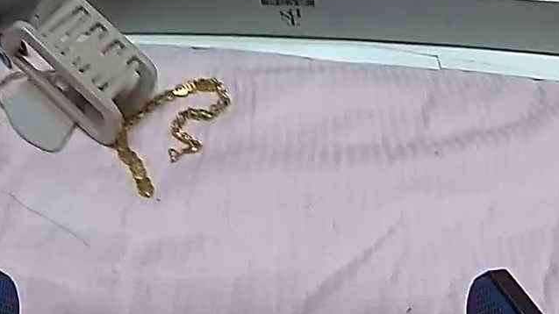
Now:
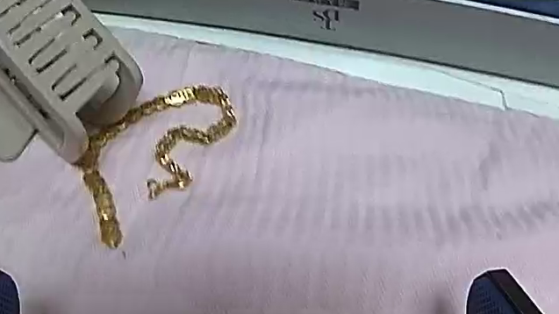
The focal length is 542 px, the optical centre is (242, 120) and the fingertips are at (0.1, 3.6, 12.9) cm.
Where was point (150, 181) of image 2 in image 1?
[170, 149]
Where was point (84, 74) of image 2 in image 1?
[113, 73]
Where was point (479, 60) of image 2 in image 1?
[416, 35]
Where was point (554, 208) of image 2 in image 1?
[483, 135]
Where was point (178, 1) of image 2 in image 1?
[173, 17]
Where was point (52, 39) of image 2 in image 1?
[86, 49]
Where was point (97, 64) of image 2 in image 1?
[122, 65]
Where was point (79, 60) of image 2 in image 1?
[108, 63]
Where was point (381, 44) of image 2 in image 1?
[335, 32]
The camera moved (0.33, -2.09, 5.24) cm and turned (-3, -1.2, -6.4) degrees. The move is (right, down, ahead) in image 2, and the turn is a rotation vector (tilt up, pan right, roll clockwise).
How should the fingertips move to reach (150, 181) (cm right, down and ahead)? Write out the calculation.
Match in image 1: (170, 149)
Lens distortion: small
Corrected for the turn = (170, 149) rotated by (3, 1.2, 6.4) degrees = (180, 113)
Disparity in y = 113 - 181 = -68 px
Pixels from centre = 113 - 120 = -7 px
Depth = (focal length * move down - pixels from centre * move ahead) / disparity = (542 * (-2.09) - (-7) * 5.24) / (-68) = (-1132.78 - (-36.68)) / (-68) = -1096.1 / (-68) = 16.1 cm
Right of the camera = (x - centre x) * depth / focal length = (150 - 242) * 16.1 / 542 = -2.7 cm
Down from the camera = (y - centre y) * depth / focal length = (181 - 120) * 16.1 / 542 = 1.8 cm
From the fingertips = (right, down, depth) - fingertips = (-2.7, 1.8, 16.1) - (0.1, 3.6, 12.9) = (-2.8, -1.8, 3.2) cm
Between the fingers? no
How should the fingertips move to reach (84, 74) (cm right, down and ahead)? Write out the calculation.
Match in image 1: (113, 73)
Lens distortion: small
Corrected for the turn = (113, 73) rotated by (3, 1.2, 6.4) degrees = (132, 31)
Disparity in x = 132 - 84 = 48 px
Pixels from centre = 132 - 242 = -110 px
Depth = (focal length * move right - pixels from centre * move ahead) / disparity = (542 * 0.33 - (-110) * 5.24) / 48 = (178.86 - (-576.4)) / 48 = 755.26 / 48 = 15.7 cm
Right of the camera = (x - centre x) * depth / focal length = (84 - 242) * 15.7 / 542 = -4.6 cm
Down from the camera = (y - centre y) * depth / focal length = (74 - 120) * 15.7 / 542 = -1.3 cm
From the fingertips = (right, down, depth) - fingertips = (-4.6, -1.3, 15.7) - (0.1, 3.6, 12.9) = (-4.7, -4.9, 2.8) cm
Between the fingers? no
